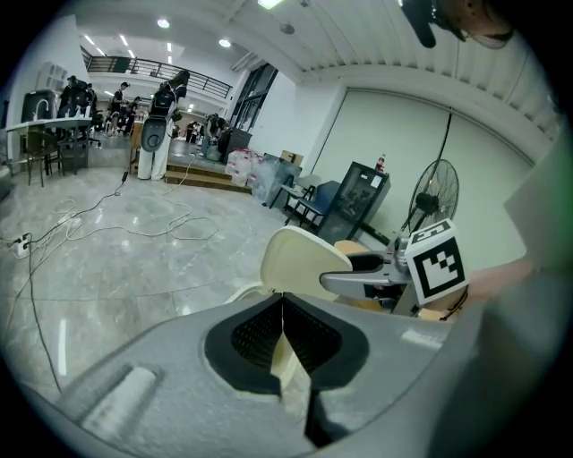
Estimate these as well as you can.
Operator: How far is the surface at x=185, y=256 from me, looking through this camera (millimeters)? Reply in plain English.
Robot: About 771mm.
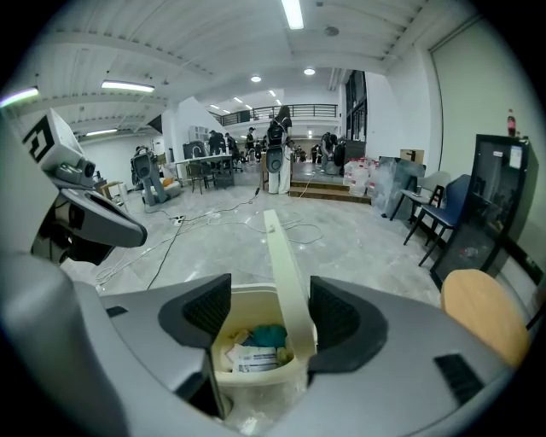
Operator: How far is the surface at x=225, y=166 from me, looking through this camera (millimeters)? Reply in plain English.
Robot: About 3214mm.
